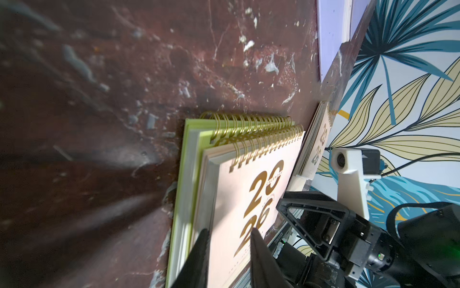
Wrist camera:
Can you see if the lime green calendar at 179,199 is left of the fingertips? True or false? true
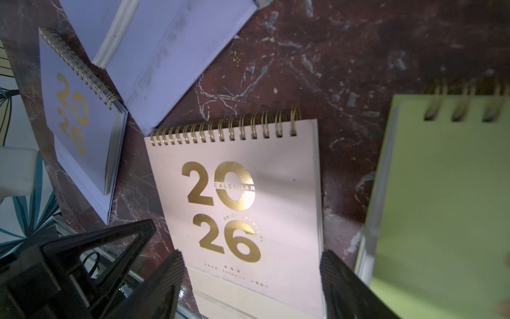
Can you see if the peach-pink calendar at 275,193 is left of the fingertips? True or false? false
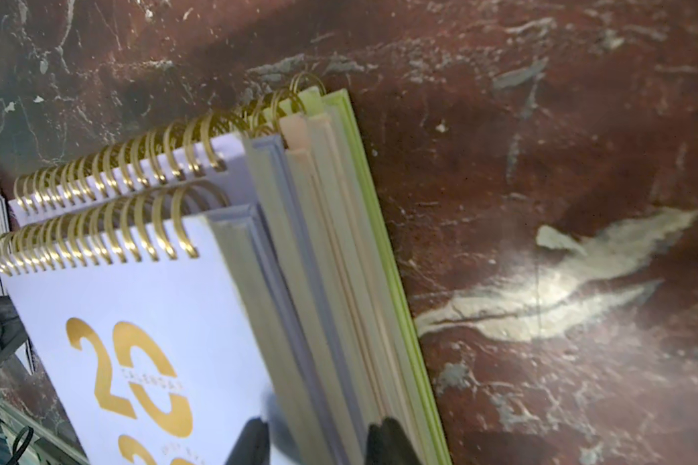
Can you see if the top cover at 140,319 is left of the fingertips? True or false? true
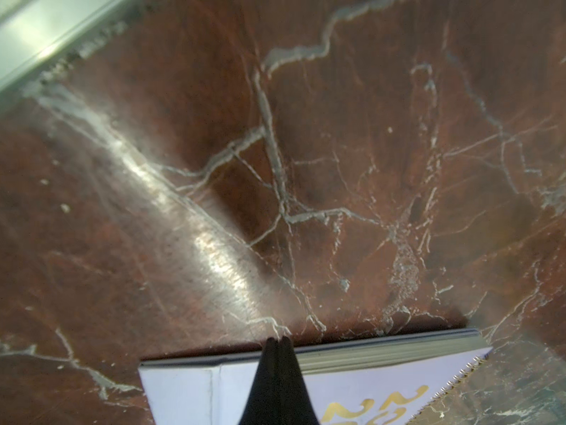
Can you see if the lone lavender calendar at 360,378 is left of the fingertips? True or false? false
